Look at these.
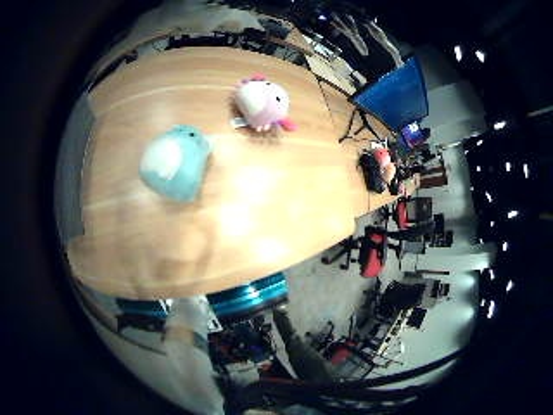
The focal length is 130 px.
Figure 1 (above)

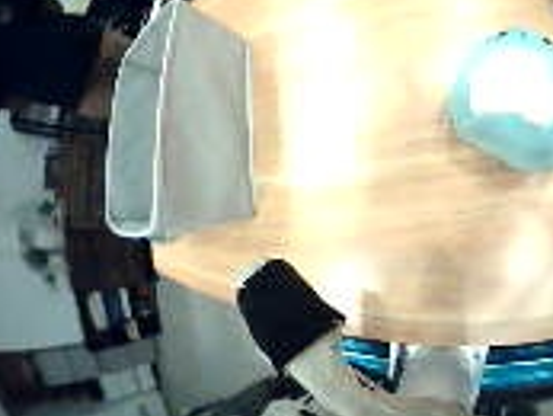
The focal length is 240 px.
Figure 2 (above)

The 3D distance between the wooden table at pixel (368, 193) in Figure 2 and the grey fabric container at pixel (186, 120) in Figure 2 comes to 23.9 cm.
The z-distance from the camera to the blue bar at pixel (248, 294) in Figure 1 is 27.8 cm.
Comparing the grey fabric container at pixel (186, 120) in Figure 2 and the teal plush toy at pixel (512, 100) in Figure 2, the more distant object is the grey fabric container.
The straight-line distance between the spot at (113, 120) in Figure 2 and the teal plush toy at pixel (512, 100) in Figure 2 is 56.2 cm.
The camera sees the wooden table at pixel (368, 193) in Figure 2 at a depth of 26.6 cm.
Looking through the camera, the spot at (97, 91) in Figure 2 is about 80.8 cm away.
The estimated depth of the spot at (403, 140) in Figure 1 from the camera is 92.8 cm.
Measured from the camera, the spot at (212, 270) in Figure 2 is 45.7 cm away.
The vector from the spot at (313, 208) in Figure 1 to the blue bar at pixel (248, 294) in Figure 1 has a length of 30.2 cm.
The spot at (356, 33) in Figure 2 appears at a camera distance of 25.0 cm.
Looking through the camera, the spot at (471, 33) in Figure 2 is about 16.4 cm away.
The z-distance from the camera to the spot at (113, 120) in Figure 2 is 39.1 cm.
